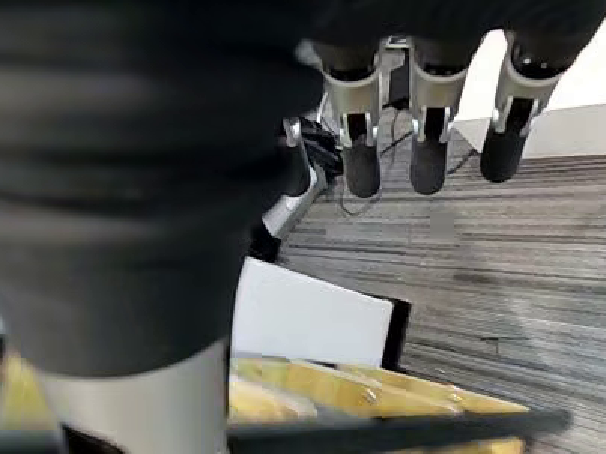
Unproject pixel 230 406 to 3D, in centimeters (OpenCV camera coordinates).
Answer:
(-4.5, 11.1, 28.6)

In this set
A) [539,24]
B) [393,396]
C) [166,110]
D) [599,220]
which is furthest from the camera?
[599,220]

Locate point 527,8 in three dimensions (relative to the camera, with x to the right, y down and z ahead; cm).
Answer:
(3.3, -3.2, 7.3)

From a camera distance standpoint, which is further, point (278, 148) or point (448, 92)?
point (448, 92)

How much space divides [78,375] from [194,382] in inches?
0.58

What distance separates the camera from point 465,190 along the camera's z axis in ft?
2.313

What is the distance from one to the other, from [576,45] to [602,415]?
562 mm

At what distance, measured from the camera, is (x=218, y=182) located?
0.057m

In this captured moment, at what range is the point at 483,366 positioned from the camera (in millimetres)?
604

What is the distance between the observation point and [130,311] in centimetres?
5.8

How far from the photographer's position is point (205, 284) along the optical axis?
2.43 inches

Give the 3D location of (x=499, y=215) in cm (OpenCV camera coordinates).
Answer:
(27.7, -1.6, 65.7)

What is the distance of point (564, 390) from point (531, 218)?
0.226 meters

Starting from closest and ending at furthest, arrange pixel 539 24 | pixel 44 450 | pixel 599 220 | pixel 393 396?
pixel 539 24
pixel 44 450
pixel 393 396
pixel 599 220

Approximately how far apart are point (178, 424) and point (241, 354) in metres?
0.455

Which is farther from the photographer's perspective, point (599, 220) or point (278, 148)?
point (599, 220)

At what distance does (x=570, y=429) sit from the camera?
516 millimetres

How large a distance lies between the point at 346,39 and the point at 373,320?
0.661m

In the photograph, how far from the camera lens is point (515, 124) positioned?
0.521 ft

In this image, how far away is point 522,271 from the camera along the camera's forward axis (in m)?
0.613

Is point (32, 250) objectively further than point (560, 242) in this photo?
No

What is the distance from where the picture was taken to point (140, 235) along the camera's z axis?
0.175 ft

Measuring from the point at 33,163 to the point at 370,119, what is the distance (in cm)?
12.1
